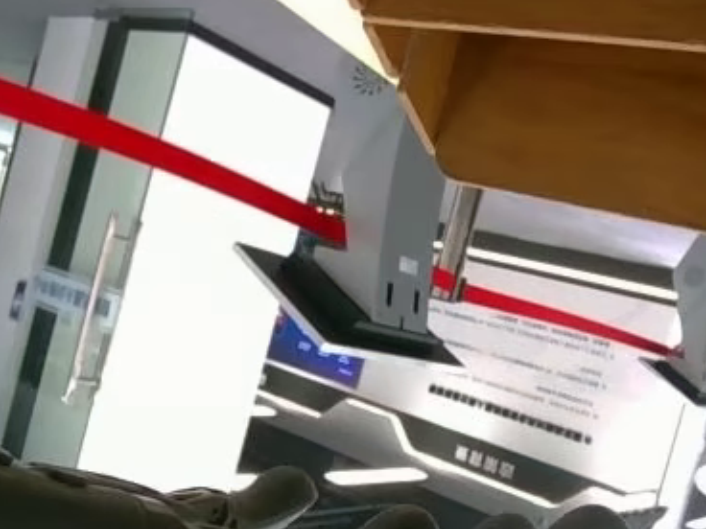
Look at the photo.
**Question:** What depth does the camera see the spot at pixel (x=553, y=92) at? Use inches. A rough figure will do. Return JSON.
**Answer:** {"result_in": 10}

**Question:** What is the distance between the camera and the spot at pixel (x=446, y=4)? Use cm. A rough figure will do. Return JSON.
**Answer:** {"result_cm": 21}

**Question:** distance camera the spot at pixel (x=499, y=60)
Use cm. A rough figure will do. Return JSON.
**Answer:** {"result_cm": 25}

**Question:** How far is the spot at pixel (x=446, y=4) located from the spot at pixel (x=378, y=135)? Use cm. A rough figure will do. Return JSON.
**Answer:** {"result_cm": 135}

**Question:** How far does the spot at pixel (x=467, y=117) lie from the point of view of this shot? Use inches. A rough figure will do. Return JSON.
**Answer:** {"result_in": 10}

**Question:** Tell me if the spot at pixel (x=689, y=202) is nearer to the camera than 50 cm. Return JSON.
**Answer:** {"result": true}

